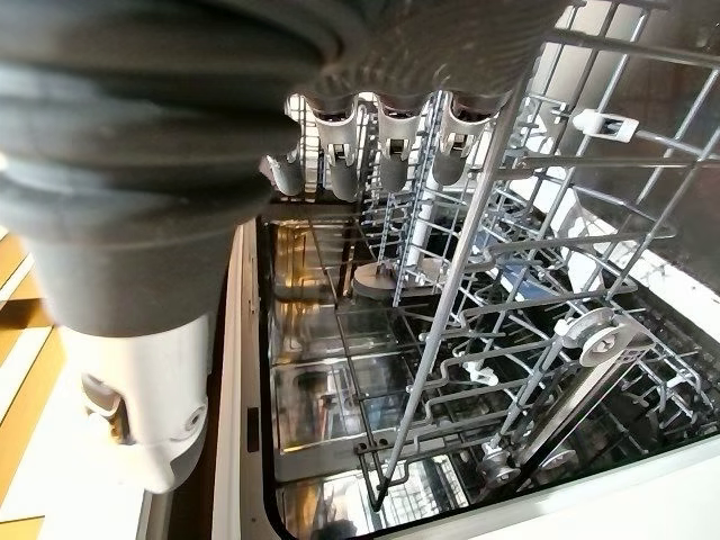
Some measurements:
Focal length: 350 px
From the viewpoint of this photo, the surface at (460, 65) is 7.4 cm away.
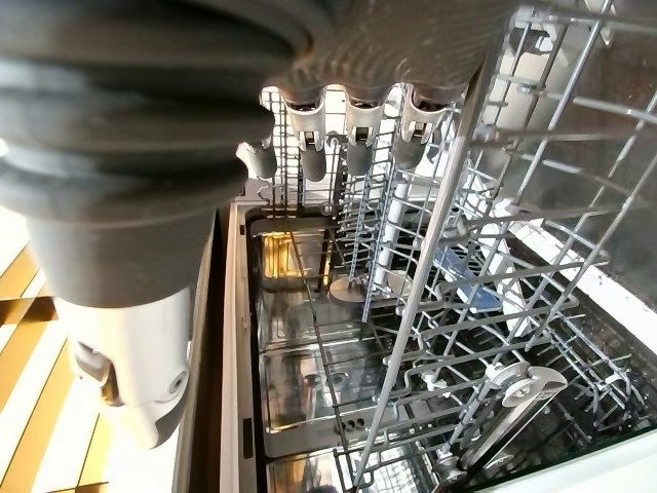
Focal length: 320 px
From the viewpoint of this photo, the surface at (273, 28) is 5.4 cm away.
